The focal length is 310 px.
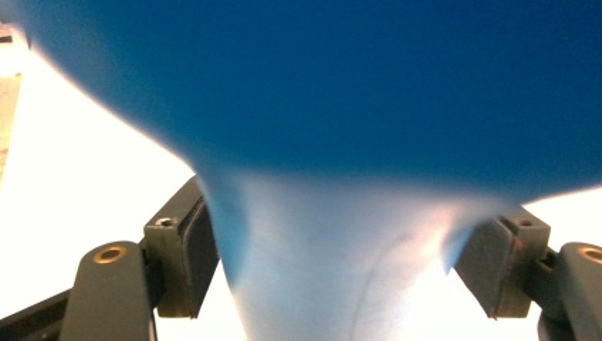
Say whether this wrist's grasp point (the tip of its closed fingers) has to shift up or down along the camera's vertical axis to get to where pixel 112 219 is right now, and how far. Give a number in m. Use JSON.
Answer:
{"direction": "down", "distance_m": 0.021}

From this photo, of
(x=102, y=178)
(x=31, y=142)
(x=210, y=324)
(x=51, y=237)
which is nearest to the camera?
(x=210, y=324)

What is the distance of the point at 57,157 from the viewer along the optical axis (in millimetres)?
202

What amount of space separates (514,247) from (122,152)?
216 mm

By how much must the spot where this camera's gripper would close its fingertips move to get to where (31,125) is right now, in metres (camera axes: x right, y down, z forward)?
(-0.204, -0.039, 0.111)

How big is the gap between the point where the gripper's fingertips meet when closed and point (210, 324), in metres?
0.077

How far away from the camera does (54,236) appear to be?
6.48 inches

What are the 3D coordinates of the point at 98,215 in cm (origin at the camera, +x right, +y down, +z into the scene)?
(-11.3, 2.5, 17.2)

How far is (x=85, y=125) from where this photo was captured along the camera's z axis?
22.1cm

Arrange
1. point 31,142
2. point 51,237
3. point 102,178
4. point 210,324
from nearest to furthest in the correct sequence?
point 210,324 → point 51,237 → point 102,178 → point 31,142

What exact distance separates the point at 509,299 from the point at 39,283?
0.192 meters

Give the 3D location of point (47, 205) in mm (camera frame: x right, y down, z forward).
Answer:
(-147, 20, 178)

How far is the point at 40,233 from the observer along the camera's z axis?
16.6cm

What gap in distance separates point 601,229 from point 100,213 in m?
0.268

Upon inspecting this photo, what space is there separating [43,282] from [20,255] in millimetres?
24

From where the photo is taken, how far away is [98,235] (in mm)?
164

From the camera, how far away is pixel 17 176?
0.630 feet

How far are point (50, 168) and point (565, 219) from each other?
0.997 ft

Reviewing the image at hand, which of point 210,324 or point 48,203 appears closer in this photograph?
point 210,324

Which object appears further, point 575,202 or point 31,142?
point 31,142

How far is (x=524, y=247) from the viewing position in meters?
0.066

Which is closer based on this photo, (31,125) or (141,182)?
(141,182)

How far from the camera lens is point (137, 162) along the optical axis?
0.646 ft

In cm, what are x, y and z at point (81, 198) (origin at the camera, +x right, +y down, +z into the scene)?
(-12.9, 1.6, 18.0)

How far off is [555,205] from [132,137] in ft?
0.865

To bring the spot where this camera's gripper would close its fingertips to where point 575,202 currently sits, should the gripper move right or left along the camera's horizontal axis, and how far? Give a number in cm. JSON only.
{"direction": "right", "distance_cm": 14.3}

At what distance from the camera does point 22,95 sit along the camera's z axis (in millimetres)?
246
